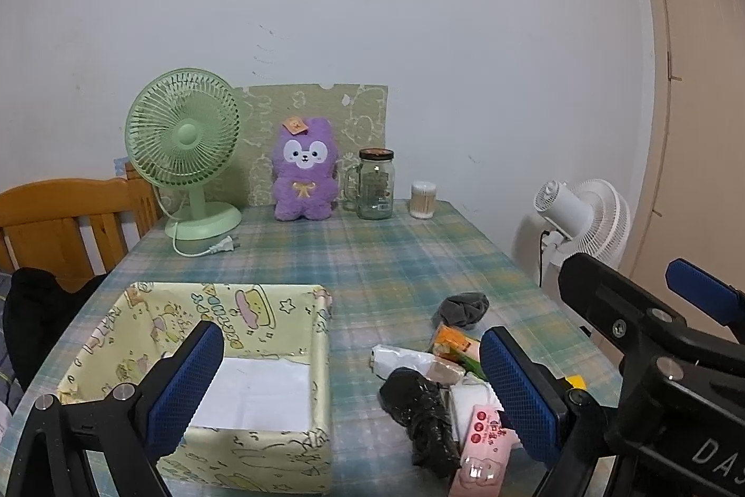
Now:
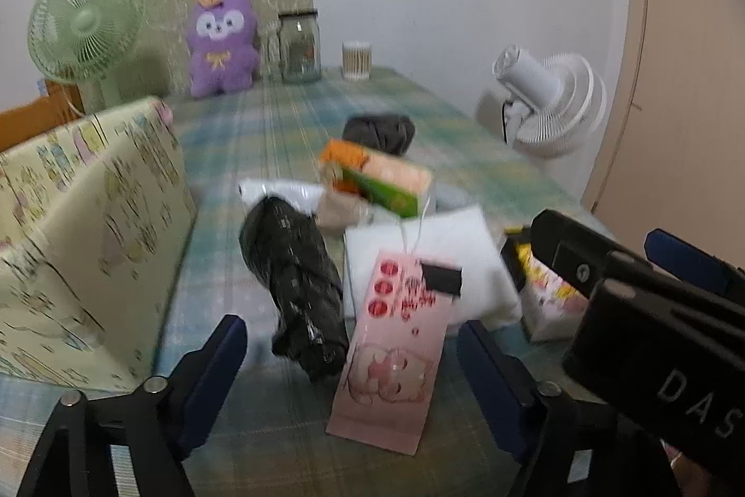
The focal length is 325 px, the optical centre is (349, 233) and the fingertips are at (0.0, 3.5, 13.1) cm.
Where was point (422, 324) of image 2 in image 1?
[499, 445]
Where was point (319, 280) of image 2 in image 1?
[447, 425]
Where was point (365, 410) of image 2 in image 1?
[468, 491]
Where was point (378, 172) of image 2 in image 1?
[474, 353]
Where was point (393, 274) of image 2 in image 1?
[483, 419]
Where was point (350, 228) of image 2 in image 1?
[453, 386]
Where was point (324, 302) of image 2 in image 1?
[450, 437]
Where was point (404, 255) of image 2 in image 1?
[488, 407]
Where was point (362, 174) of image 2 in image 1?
[464, 353]
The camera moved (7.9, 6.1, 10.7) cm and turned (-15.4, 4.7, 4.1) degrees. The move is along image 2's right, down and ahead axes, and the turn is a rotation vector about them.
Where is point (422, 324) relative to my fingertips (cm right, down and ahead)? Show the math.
Same point in image 1: (499, 445)
Lens distortion: too large to triangulate
Depth ~ 13.6 cm
Right of the camera ~ 3.2 cm
Down from the camera ~ 4.0 cm
Offset = (right, down, depth) - fingertips = (3.2, 4.0, 13.6) - (0.0, 3.5, 13.1) = (3.2, 0.5, 0.5) cm
Would closing now pinch that exact spot? maybe
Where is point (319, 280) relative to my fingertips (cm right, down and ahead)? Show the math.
Same point in image 1: (447, 425)
Lens distortion: too large to triangulate
Depth ~ 14.2 cm
Right of the camera = (x - centre x) * depth / focal length = (319 - 349) * 14.2 / 325 = -1.3 cm
Down from the camera = (y - centre y) * depth / focal length = (280 - 233) * 14.2 / 325 = 2.1 cm
Offset = (right, down, depth) - fingertips = (-1.3, 2.1, 14.2) - (0.0, 3.5, 13.1) = (-1.3, -1.4, 1.1) cm
Would closing now pinch that exact spot? maybe
